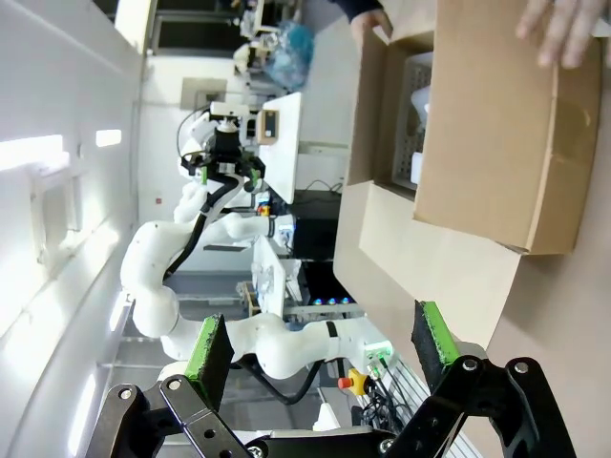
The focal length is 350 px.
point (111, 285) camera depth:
4.05 meters.
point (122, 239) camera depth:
4.73 meters.
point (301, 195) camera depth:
2.46 meters.
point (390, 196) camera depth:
0.52 meters.
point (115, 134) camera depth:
4.18 meters.
